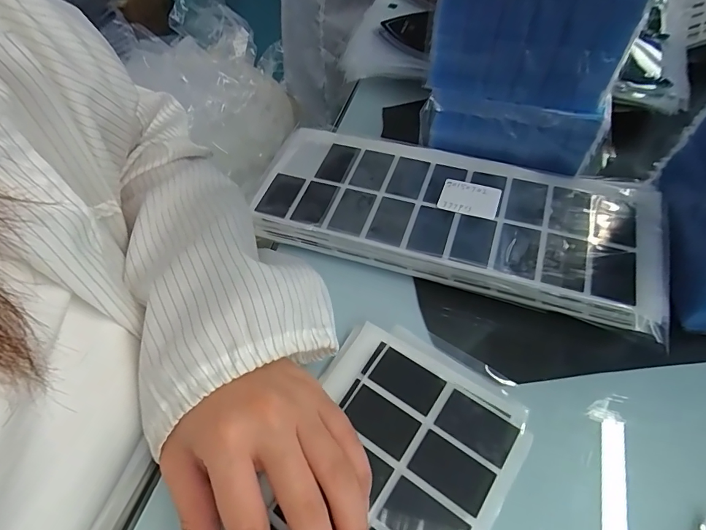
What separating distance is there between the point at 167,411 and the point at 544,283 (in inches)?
8.89

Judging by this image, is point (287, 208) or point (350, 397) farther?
point (287, 208)

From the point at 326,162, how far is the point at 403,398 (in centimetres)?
19.0

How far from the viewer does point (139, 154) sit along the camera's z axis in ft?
1.04

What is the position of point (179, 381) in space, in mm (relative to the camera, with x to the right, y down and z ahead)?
(-85, 57, 203)

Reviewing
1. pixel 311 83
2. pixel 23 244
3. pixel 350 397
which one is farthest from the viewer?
pixel 311 83

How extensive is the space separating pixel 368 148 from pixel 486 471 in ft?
0.79

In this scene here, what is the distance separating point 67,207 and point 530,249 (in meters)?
0.26

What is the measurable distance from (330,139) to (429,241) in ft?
0.43

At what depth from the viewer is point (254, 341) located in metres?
0.21

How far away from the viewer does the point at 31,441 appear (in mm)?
167

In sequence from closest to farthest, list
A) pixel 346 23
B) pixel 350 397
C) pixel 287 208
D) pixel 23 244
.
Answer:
pixel 23 244 < pixel 350 397 < pixel 287 208 < pixel 346 23

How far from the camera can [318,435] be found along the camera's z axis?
198 millimetres

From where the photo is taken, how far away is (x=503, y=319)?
0.978 ft

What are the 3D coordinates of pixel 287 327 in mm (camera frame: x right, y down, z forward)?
(-35, 33, 223)

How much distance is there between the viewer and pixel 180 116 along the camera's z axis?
1.157 ft

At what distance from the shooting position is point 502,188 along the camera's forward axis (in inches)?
11.93

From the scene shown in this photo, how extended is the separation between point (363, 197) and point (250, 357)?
148 mm

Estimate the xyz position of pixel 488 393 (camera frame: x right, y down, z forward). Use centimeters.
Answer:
(7.9, 7.5, 24.5)

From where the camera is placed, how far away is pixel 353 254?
306mm

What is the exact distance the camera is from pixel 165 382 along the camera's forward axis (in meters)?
0.20

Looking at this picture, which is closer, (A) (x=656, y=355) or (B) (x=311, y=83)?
(A) (x=656, y=355)
